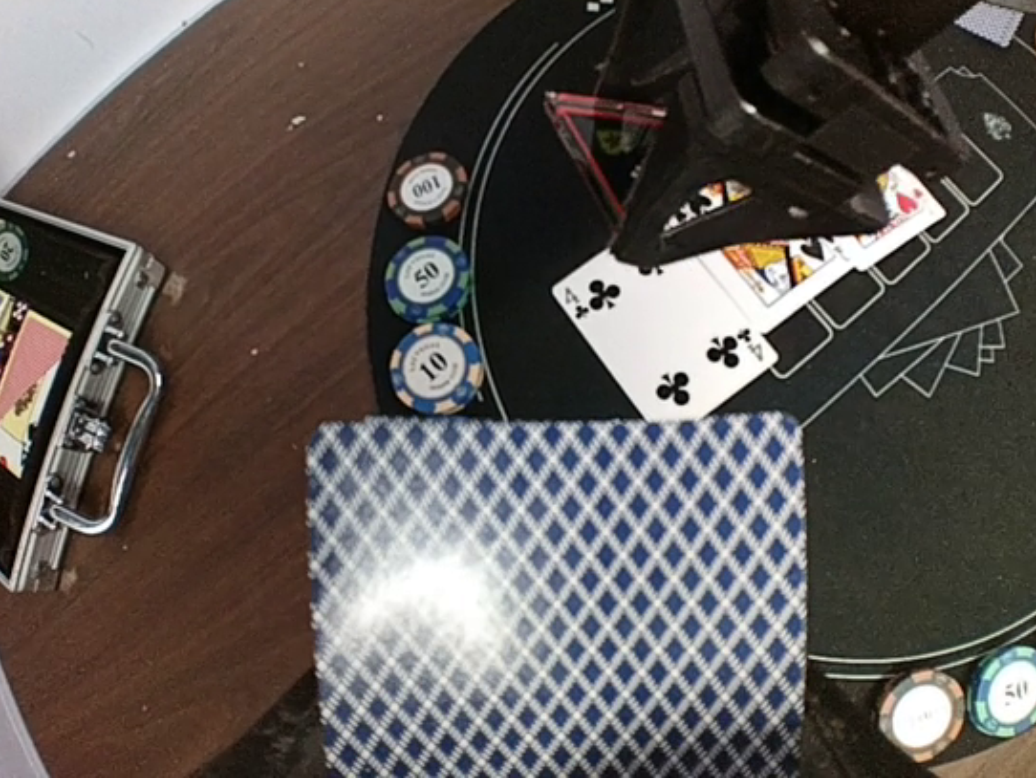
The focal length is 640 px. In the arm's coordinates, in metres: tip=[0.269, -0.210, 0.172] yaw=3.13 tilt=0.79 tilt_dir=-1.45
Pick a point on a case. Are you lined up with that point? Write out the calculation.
Case: pixel (85, 291)
Where the gripper would land if lowered straight down: (563, 670)
Offset right in the picture ≈ -0.301 m
Offset up in the picture ≈ 0.148 m
Picture right, in the arm's axes = (cos(yaw), sin(yaw)) = (cos(3.13), sin(3.13)) = (-1.000, 0.012)
Picture up, in the arm's axes = (-sin(yaw), cos(yaw)) = (-0.012, -1.000)
Move = offset right × picture right + offset up × picture up = -0.301 × (-1.000, 0.012) + 0.148 × (-0.012, -1.000) = (0.299, -0.152) m
Goal = tip + move = (0.269, -0.210) + (0.299, -0.152) = (0.568, -0.362) m
Distance to move = √(0.299² + (-0.152)²) = 0.335 m
Lined up (within 0.02 m)? 0.335 ≥ 0.02, so no
